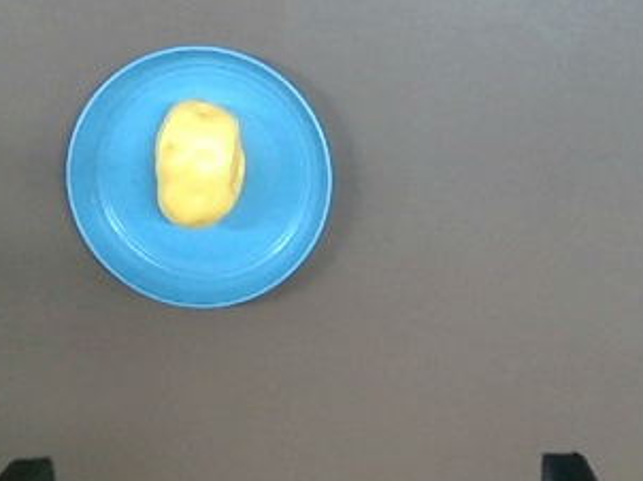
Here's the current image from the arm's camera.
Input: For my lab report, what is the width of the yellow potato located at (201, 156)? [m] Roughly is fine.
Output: Maybe 0.06 m.
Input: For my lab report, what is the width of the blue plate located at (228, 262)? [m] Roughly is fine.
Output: Maybe 0.20 m.
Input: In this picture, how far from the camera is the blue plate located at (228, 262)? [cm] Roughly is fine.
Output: Roughly 64 cm from the viewpoint.
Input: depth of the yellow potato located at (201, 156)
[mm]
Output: About 583 mm from the camera.
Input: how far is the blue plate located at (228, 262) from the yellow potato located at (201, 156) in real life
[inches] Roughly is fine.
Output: Around 4 in.
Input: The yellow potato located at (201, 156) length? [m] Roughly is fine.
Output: Looks like 0.09 m.
